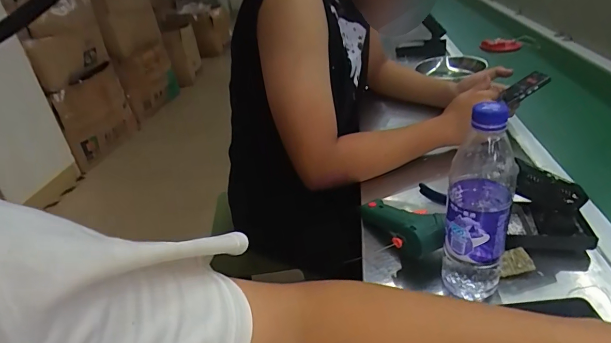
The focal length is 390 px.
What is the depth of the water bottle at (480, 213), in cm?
42.1
